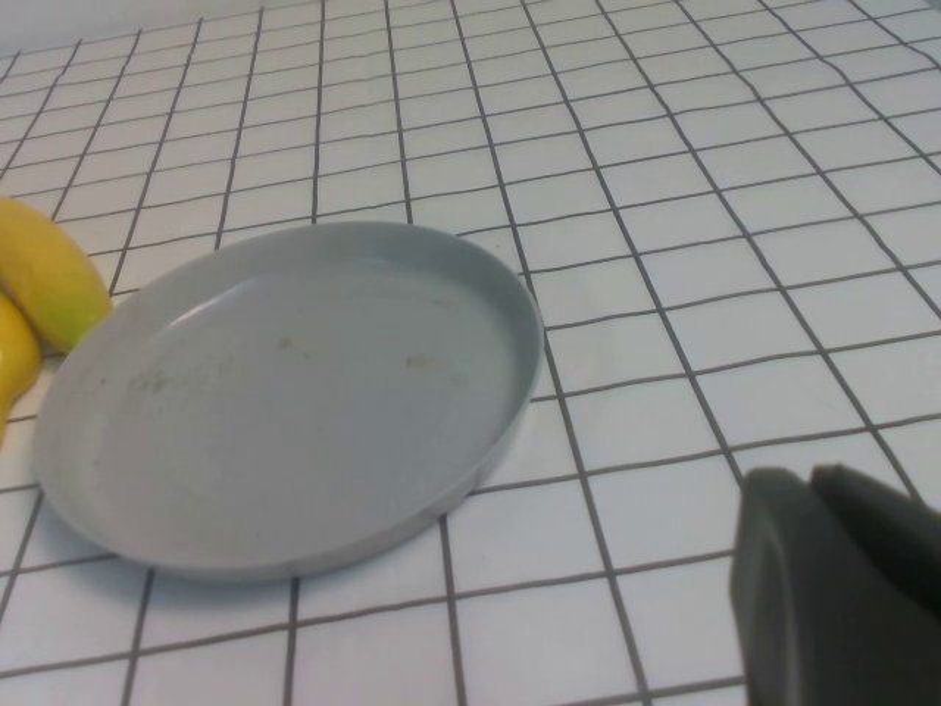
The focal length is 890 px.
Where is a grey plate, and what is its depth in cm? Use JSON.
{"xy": [296, 383], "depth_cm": 35.4}
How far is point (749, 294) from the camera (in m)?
0.360
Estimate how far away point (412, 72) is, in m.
0.573
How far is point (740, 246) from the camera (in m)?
0.385
